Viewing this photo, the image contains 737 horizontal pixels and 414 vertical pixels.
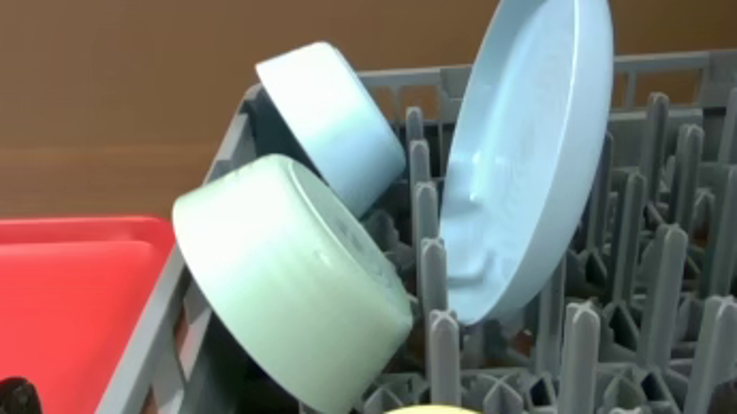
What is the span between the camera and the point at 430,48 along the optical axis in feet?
1.937

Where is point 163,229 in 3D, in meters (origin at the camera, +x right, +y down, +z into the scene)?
(-0.145, 0.015, 0.494)

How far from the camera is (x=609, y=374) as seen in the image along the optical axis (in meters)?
0.339

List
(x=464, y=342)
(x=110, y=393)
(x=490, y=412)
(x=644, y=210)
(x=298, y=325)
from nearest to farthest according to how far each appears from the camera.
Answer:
(x=110, y=393) < (x=298, y=325) < (x=490, y=412) < (x=464, y=342) < (x=644, y=210)

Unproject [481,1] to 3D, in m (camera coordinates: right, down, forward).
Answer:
(0.095, -0.172, 0.567)

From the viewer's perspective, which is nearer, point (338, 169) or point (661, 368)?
point (661, 368)

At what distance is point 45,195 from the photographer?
22.74 inches

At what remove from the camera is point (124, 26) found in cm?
60.8

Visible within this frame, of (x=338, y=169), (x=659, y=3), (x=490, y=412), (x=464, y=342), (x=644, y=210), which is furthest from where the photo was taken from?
(x=659, y=3)

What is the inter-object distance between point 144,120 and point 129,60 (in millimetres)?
58

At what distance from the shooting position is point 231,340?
34.3cm

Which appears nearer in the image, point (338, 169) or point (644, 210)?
point (338, 169)

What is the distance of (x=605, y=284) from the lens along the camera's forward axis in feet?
1.363

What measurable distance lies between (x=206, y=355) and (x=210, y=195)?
2.95 inches

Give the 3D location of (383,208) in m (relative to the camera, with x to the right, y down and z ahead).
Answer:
(0.010, 0.000, 0.447)

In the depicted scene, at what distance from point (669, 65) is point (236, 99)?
0.366 m

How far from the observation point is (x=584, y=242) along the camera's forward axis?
43.1 cm

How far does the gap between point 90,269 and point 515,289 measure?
1.021 feet

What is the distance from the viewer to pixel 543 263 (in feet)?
0.898

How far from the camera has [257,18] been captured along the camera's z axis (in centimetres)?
59.3

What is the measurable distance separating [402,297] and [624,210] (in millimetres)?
201

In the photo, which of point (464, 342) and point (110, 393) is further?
point (464, 342)

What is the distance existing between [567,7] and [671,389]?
19.2cm
